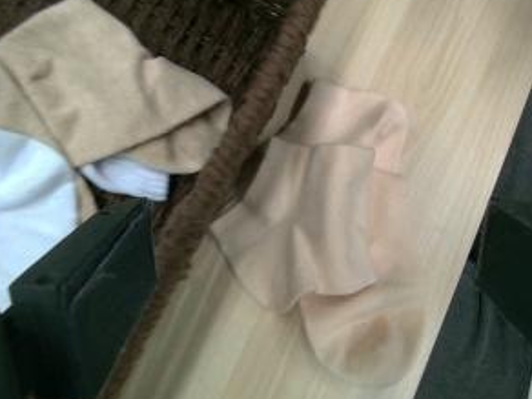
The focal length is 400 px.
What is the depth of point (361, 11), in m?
0.268
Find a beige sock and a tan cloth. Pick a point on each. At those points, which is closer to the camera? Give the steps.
Beige sock: at (121, 102), depth: about 20.2 cm
Tan cloth: at (323, 204), depth: about 24.6 cm
Comparison: 20.2 < 24.6
Closer to the camera: beige sock
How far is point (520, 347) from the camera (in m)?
0.327
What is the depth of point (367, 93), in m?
0.261
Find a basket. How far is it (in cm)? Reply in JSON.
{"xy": [226, 22], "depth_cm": 24.4}
